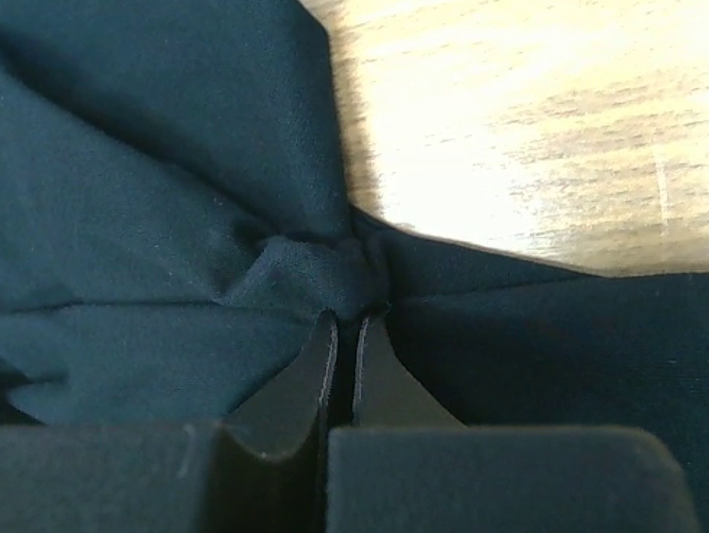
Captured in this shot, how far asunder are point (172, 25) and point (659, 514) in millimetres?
182

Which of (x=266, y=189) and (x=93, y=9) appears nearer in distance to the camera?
(x=266, y=189)

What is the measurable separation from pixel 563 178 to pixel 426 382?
0.060 metres

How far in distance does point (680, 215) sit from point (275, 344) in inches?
4.18

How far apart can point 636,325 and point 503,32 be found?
0.242 ft

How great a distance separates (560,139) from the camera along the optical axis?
0.129 meters

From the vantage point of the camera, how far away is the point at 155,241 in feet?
0.554

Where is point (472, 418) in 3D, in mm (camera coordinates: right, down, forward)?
(29, 37, 140)

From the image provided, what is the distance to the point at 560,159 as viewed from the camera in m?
0.129

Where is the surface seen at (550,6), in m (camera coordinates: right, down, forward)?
(0.045, -0.059, 0.126)

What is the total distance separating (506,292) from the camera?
0.133 m

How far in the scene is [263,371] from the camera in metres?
0.161

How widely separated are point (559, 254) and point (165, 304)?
11.7cm

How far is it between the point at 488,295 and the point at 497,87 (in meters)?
0.050

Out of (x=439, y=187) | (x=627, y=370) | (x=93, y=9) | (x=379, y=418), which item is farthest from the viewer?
(x=93, y=9)

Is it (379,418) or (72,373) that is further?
(72,373)

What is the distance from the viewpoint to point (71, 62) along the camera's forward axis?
0.195 m

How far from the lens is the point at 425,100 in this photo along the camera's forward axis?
0.143 m

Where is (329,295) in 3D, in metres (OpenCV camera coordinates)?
(-0.006, 0.007, 0.144)

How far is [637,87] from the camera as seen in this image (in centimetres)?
11.9

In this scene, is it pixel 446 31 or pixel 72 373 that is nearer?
pixel 446 31

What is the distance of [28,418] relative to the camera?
8.61 inches

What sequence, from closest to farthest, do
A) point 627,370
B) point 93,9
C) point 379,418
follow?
point 379,418, point 627,370, point 93,9
